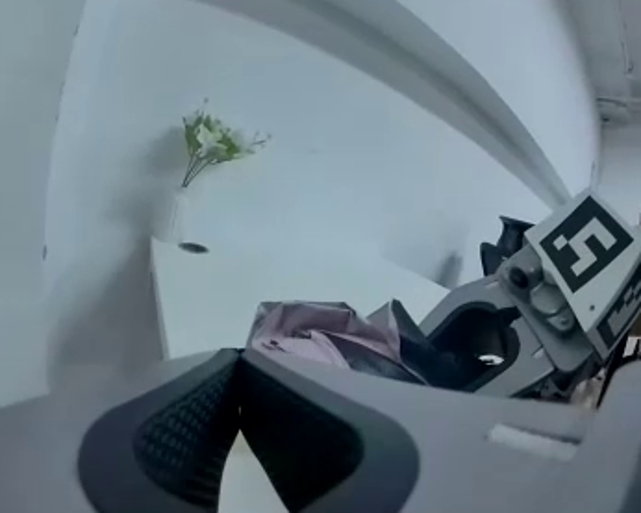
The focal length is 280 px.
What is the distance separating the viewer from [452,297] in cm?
26.3

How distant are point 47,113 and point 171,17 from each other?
0.374 meters

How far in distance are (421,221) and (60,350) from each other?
124.3cm

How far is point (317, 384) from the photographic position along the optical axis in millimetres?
85

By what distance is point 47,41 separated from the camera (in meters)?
0.197

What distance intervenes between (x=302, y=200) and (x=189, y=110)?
1.260ft

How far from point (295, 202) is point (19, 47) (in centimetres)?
69.3

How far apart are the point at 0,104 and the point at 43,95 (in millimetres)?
72

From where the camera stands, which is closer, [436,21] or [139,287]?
[139,287]

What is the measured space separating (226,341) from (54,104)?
0.417 metres

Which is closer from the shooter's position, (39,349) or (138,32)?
(39,349)

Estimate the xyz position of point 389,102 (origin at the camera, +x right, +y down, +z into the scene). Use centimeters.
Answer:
(24.5, -47.9, 83.8)

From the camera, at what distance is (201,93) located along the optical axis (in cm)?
51.3

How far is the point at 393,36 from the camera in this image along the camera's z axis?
28.98 inches

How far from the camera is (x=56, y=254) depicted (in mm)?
376

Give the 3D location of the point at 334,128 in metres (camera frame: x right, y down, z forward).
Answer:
(0.052, -0.354, 0.748)

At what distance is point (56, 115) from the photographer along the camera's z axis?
0.816 ft

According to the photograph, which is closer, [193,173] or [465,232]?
[193,173]

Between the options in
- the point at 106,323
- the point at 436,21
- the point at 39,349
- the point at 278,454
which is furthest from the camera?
the point at 436,21

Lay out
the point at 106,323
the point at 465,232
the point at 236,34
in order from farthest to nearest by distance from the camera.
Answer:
the point at 465,232, the point at 106,323, the point at 236,34

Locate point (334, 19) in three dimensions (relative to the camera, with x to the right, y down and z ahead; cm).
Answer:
(8.1, -64.7, 63.1)

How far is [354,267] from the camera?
2.707ft

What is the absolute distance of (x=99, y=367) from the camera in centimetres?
58.7
